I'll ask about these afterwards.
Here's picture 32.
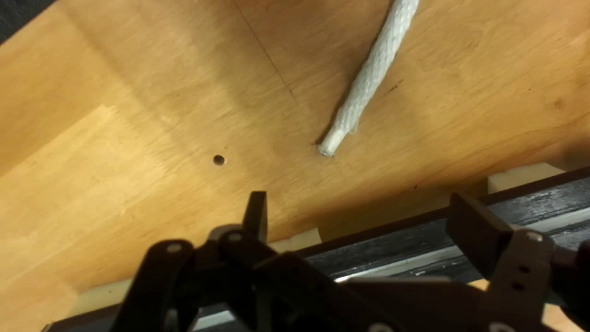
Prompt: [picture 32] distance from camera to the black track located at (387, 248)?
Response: 257 mm

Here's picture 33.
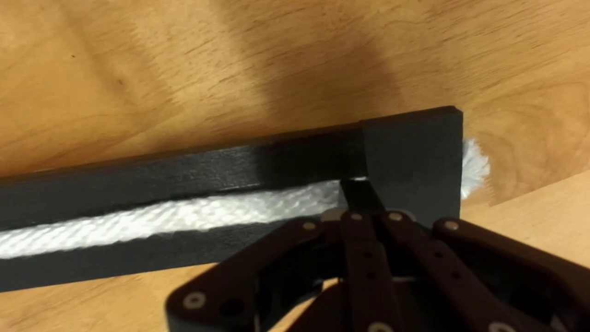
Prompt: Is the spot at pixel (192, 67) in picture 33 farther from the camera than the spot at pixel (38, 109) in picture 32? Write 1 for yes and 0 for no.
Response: 0

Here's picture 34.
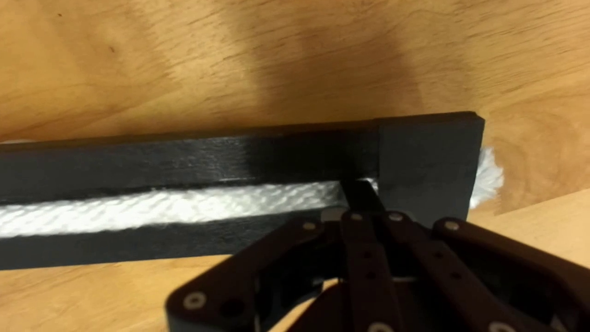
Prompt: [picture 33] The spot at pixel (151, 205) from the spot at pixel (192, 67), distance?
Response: 88 mm

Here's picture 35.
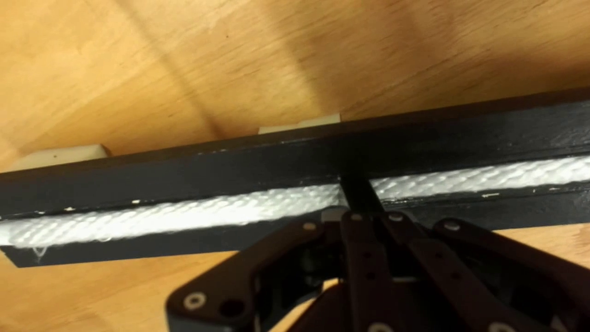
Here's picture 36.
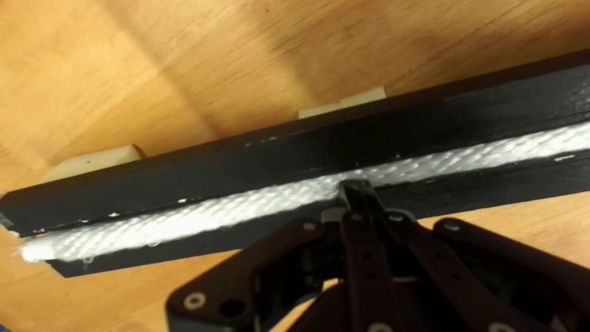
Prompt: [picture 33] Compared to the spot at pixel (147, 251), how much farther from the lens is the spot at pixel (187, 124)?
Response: 31 mm

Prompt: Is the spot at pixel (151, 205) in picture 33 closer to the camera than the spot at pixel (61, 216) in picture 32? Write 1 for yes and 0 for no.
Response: 1

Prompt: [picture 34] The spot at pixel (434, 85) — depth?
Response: 201 mm

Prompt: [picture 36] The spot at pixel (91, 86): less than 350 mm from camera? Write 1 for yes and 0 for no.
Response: 1

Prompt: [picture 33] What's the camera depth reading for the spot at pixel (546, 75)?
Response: 211 mm

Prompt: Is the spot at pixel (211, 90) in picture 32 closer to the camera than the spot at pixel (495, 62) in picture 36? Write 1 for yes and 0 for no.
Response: 0

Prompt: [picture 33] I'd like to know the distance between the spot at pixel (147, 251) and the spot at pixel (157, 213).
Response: 26 mm

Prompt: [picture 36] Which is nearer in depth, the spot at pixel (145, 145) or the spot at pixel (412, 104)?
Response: the spot at pixel (412, 104)

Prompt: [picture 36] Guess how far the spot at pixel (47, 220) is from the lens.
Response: 197 mm

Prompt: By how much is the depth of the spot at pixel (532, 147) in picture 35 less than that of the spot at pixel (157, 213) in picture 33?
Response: 33 mm

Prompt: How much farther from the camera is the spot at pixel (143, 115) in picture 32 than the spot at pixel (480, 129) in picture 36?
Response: 115 mm

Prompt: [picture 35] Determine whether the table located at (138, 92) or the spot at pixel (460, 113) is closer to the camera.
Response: the spot at pixel (460, 113)

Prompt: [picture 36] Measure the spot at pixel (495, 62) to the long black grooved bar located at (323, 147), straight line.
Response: 112 mm

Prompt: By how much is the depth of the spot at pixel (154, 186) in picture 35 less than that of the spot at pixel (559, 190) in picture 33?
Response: 57 mm

